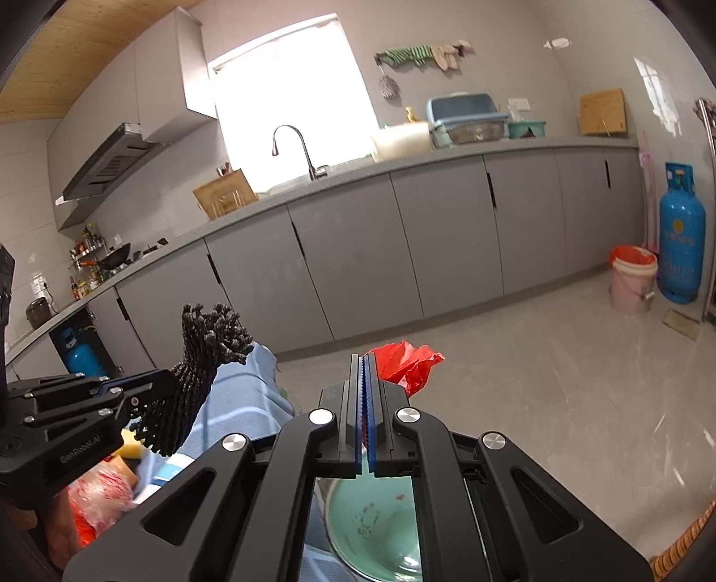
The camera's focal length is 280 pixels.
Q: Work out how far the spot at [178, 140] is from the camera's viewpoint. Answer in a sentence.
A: The depth at the spot at [178, 140] is 1.376 m.
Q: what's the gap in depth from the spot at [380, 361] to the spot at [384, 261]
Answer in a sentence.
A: Relative to the camera, the spot at [384, 261] is deeper than the spot at [380, 361] by 0.989 m.
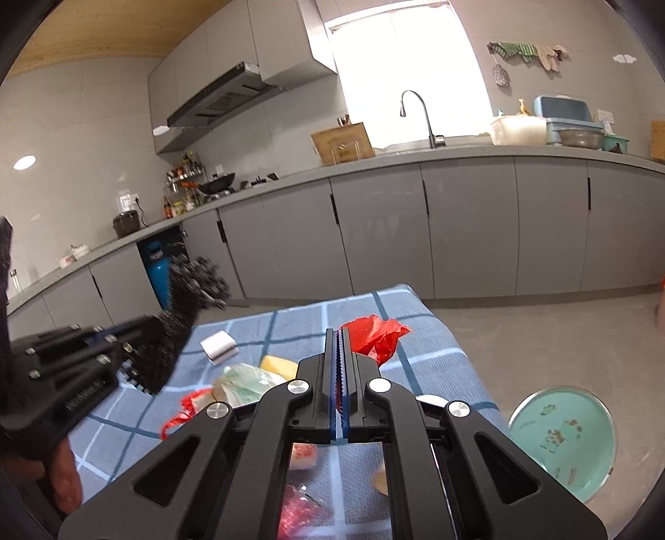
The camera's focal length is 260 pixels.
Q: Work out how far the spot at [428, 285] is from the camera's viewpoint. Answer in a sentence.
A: The depth at the spot at [428, 285] is 1.185 m.
